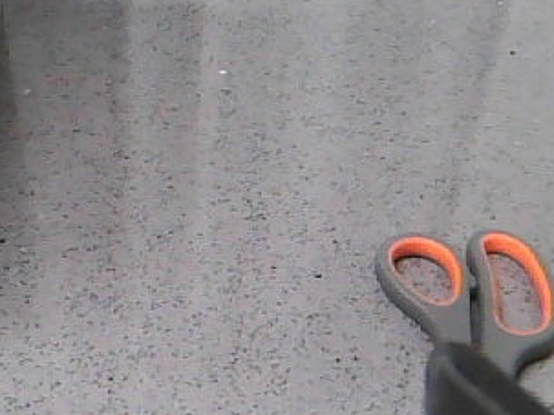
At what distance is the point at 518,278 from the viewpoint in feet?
1.393

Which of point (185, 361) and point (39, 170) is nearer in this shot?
point (185, 361)

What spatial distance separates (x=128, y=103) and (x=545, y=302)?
0.816 feet

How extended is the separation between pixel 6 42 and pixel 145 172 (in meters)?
0.161

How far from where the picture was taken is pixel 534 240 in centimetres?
44.6

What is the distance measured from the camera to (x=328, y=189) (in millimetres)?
464

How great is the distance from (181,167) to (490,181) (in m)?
0.161

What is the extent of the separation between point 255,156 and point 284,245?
72 millimetres

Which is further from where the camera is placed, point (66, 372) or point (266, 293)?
point (266, 293)

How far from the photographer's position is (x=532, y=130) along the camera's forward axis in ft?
1.715

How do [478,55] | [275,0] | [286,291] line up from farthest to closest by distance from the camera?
[275,0]
[478,55]
[286,291]

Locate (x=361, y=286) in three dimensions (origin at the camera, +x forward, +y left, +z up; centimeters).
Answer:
(41.1, -3.7, -3.5)

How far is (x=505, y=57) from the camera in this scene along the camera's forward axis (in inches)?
23.02

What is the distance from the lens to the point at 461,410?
10.5 centimetres

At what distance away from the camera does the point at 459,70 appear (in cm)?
56.8

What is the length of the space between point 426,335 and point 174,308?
4.26 inches

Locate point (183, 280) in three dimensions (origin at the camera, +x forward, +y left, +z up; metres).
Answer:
(0.402, 0.042, -0.033)

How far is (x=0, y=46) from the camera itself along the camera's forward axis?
1.793 feet

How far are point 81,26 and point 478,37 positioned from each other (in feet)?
0.861

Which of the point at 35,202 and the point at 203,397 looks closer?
the point at 203,397

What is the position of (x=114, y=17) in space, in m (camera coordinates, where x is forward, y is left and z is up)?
(0.588, 0.109, 0.128)

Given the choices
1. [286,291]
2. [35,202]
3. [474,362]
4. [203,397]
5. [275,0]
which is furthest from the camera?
[275,0]

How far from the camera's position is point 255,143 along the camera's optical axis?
0.489 metres
